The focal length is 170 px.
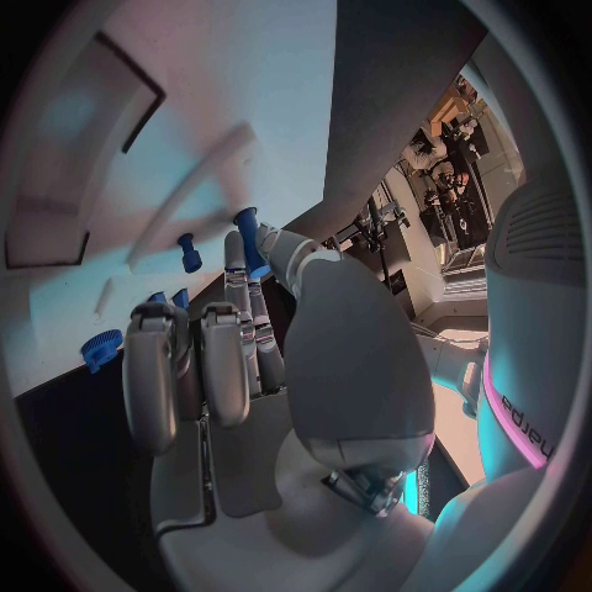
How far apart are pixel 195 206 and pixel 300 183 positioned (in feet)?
0.313

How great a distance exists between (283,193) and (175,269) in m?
0.111

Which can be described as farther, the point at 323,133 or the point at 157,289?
the point at 157,289

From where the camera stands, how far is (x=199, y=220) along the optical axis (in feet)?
0.311

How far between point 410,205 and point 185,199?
3.340 meters

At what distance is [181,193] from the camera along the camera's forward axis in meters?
0.068

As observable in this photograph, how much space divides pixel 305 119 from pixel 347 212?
1.120 feet

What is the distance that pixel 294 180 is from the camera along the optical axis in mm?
131

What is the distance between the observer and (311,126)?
0.271 feet

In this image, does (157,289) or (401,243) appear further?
(401,243)

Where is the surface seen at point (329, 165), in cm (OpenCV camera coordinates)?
(4.0, -10.7, 15.0)

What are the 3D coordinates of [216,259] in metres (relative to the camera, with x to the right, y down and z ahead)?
(-0.084, -0.032, 0.173)

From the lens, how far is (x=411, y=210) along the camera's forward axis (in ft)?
7.666

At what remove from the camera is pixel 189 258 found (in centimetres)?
9.7

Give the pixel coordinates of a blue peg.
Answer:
(252, 241)

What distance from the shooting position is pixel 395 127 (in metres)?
0.125

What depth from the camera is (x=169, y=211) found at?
0.234ft

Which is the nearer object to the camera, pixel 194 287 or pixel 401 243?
pixel 194 287
